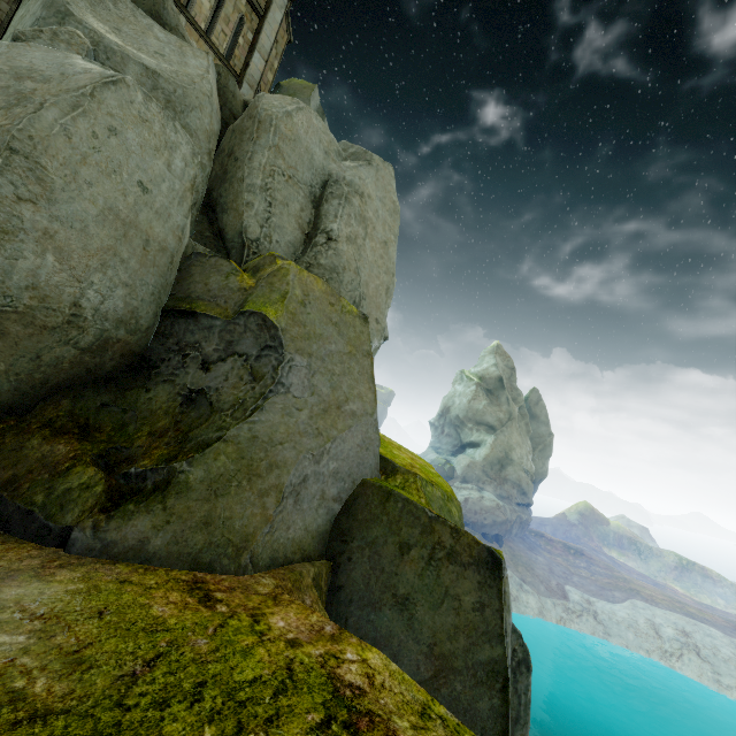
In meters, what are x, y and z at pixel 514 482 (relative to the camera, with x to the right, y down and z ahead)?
(19.69, 15.36, 49.41)

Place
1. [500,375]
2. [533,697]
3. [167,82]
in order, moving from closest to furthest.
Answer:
1. [167,82]
2. [533,697]
3. [500,375]

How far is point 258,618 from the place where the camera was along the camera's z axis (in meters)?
4.70

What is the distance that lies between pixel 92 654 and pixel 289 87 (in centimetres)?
2582

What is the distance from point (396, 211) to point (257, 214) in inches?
319

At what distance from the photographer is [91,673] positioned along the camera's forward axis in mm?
3213

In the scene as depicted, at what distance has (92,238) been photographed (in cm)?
622

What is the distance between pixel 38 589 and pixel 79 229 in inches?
206

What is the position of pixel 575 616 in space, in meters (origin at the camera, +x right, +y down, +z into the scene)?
(20.20, 24.23, 35.81)

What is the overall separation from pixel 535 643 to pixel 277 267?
38.8 m

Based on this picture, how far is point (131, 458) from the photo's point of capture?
20.9ft

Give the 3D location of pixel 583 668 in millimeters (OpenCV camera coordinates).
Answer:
(17587, 24528, 30016)

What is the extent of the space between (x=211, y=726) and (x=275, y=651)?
1.19 m

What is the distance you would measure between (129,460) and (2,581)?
233 centimetres

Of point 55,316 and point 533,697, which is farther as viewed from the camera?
point 533,697

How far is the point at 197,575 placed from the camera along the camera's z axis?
538 centimetres

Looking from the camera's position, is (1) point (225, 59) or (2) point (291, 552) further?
(1) point (225, 59)

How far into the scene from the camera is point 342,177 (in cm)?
1435

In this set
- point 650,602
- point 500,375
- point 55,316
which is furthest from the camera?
point 500,375

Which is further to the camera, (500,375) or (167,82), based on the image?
(500,375)

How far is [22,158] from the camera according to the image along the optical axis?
5273mm

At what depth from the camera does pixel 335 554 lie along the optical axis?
738 cm

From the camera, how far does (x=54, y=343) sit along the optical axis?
620 cm
